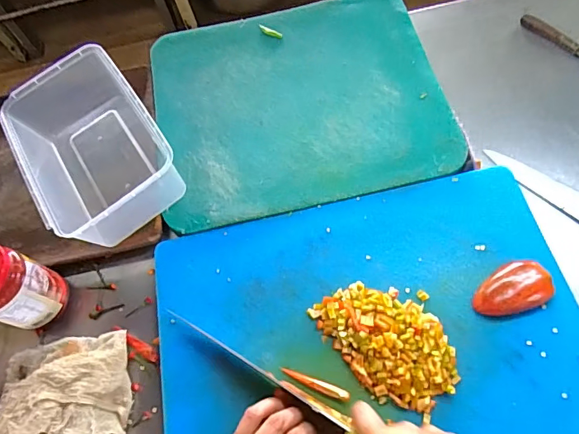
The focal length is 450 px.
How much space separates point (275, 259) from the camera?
52.7 cm

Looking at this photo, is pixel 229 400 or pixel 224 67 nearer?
pixel 229 400

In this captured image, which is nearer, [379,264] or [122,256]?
[379,264]

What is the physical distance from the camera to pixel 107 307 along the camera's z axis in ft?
1.794

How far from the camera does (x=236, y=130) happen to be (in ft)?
1.996

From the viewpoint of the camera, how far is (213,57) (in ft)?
2.186

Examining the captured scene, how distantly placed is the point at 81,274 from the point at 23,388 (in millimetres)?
142

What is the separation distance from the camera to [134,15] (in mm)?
2158

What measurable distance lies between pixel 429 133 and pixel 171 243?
0.351 metres

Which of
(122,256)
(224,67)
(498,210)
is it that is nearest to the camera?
(498,210)

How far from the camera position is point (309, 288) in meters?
0.505

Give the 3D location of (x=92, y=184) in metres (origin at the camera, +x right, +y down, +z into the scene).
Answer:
(-0.264, -0.043, 0.604)

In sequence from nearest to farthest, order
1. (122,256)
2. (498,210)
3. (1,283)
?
1. (1,283)
2. (498,210)
3. (122,256)

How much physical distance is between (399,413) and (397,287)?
0.127 m

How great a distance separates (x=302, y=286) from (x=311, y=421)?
0.140 metres

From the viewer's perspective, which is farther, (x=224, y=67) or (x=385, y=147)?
(x=224, y=67)

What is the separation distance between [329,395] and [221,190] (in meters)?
0.273

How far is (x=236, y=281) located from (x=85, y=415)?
0.201 metres

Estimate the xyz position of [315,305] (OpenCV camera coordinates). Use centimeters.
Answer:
(2.9, 9.8, 49.5)

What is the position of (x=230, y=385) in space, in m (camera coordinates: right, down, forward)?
(-0.062, 0.178, 0.481)

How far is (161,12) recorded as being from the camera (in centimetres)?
182.4

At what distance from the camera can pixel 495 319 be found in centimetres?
46.8

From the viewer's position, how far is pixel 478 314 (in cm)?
47.3
